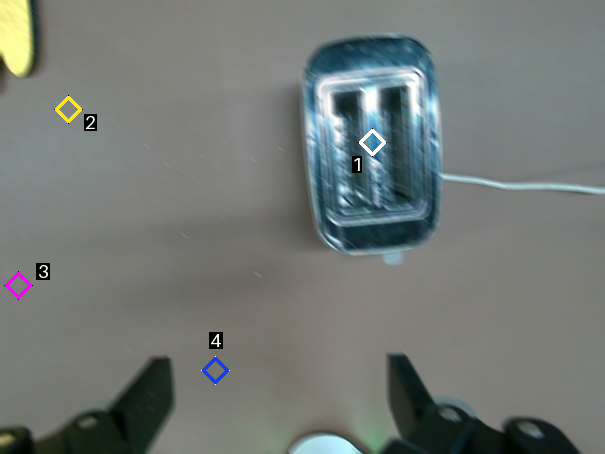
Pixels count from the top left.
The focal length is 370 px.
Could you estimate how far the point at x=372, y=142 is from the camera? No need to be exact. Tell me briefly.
Measured from the camera, the point at x=372, y=142 is 42 centimeters away.

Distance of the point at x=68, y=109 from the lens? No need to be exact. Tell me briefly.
The camera sees the point at x=68, y=109 at a depth of 58 centimeters.

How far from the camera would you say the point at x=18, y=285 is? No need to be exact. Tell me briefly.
The point at x=18, y=285 has a depth from the camera of 64 centimeters.

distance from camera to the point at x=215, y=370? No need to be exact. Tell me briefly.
Looking through the camera, the point at x=215, y=370 is about 67 centimeters away.

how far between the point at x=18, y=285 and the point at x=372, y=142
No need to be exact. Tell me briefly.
The real-world distance between the point at x=18, y=285 and the point at x=372, y=142 is approximately 65 centimeters.

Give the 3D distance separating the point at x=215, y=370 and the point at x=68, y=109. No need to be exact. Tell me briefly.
The point at x=215, y=370 and the point at x=68, y=109 sit about 51 centimeters from each other.

